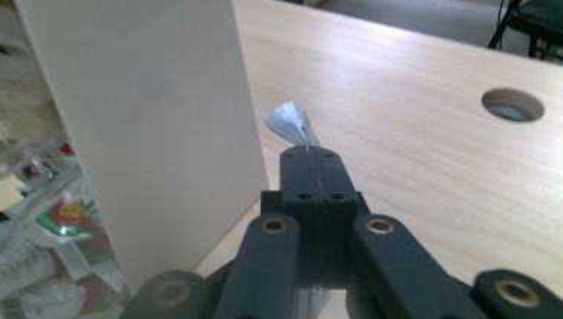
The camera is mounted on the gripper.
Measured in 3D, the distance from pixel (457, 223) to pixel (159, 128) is 20.2 centimeters.
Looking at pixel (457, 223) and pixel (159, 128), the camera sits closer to pixel (159, 128).
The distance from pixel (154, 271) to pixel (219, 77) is 11.9 centimeters.
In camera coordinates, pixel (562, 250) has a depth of 20.5 centimeters.
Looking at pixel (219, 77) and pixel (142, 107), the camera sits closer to pixel (142, 107).
